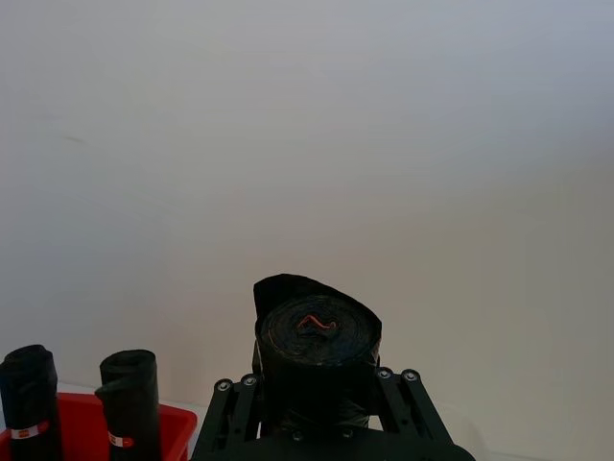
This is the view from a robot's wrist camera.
Checking point (41, 321) against point (246, 160), the farther from the camera turns out to be point (41, 321).
For point (95, 306) versus point (176, 17), closer to the camera is point (176, 17).
In camera coordinates, point (340, 26) has a depth of 39.0 centimetres.
